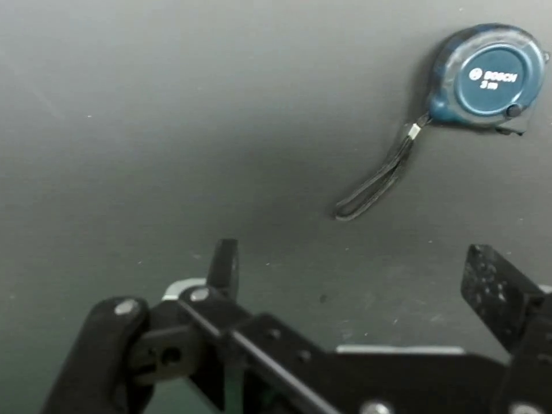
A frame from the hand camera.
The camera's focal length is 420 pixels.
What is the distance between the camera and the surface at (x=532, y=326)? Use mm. approximately 96 mm
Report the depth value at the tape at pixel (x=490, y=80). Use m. approximately 0.255 m
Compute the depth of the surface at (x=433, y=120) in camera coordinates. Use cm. approximately 29.2 cm
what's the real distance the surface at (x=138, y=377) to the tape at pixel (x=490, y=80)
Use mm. approximately 251 mm
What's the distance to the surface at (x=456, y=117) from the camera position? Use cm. approximately 26.9 cm
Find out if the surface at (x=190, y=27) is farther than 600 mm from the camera no
